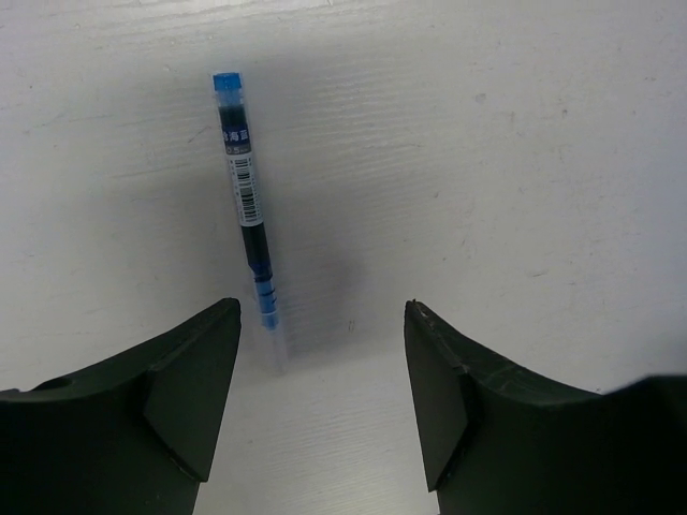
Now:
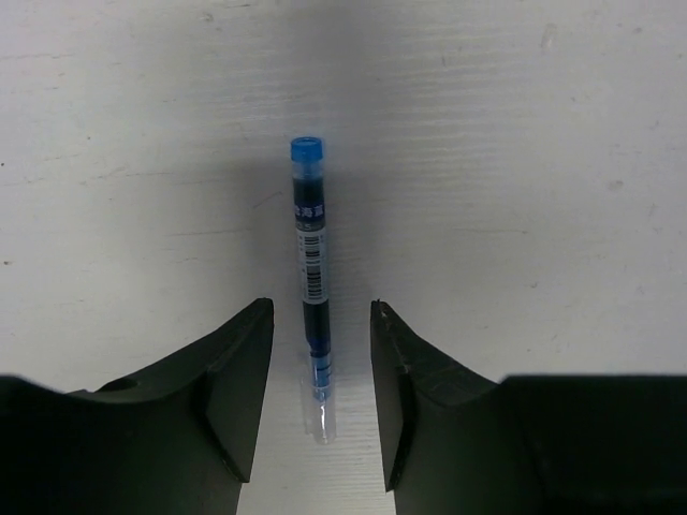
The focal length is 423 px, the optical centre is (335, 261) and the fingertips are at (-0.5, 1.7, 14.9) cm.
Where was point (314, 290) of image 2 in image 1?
[249, 211]
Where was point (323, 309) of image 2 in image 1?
[260, 231]
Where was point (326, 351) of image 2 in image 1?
[269, 275]
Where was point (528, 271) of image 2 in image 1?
[430, 181]
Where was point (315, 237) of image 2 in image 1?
[243, 160]
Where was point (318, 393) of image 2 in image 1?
[264, 320]
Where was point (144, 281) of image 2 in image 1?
[92, 227]
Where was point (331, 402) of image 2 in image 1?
[281, 331]
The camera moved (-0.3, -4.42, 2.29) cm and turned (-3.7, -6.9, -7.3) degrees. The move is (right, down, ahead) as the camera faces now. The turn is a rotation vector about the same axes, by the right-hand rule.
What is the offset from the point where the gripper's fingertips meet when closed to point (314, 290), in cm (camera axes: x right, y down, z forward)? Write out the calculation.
Match in image 1: (249, 211)
Lens distortion: small
With the camera's turn undone = (249, 211) rotated by (3.7, 6.9, 7.3) degrees = (309, 177)
Parallax in y = 177 - 290 = -113 px
Pixels from centre = 177 - 261 = -84 px
Depth = (focal length · move down - pixels from centre · move ahead) / parallax = (423 · (-4.42) - (-84) · 2.29) / (-113) = (-1869.66 - (-192.36)) / (-113) = -1677.3 / (-113) = 14.8 cm
Right of the camera = (x - centre x) · depth / focal length = (314 - 335) · 14.8 / 423 = -0.7 cm
Down from the camera = (y - centre y) · depth / focal length = (290 - 261) · 14.8 / 423 = 1.0 cm
Offset = (right, down, depth) - fingertips = (-0.7, 1.0, 14.8) - (-0.5, 1.7, 14.9) = (-0.2, -0.7, -0.1) cm
Would closing now pinch that exact spot? yes
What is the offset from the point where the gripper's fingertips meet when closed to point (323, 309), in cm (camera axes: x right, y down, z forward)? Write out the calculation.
Match in image 1: (260, 231)
Lens distortion: small
With the camera's turn undone = (260, 231) rotated by (3.7, 6.9, 7.3) degrees = (317, 198)
Parallax in y = 198 - 309 = -111 px
Pixels from centre = 198 - 261 = -63 px
Depth = (focal length · move down - pixels from centre · move ahead) / parallax = (423 · (-4.42) - (-63) · 2.29) / (-111) = (-1869.66 - (-144.27)) / (-111) = -1725.39 / (-111) = 15.5 cm
Right of the camera = (x - centre x) · depth / focal length = (323 - 335) · 15.5 / 423 = -0.4 cm
Down from the camera = (y - centre y) · depth / focal length = (309 - 261) · 15.5 / 423 = 1.8 cm
Offset = (right, down, depth) - fingertips = (-0.4, 1.8, 15.5) - (-0.5, 1.7, 14.9) = (0.1, 0.1, 0.6) cm
Would closing now pinch that exact spot? yes
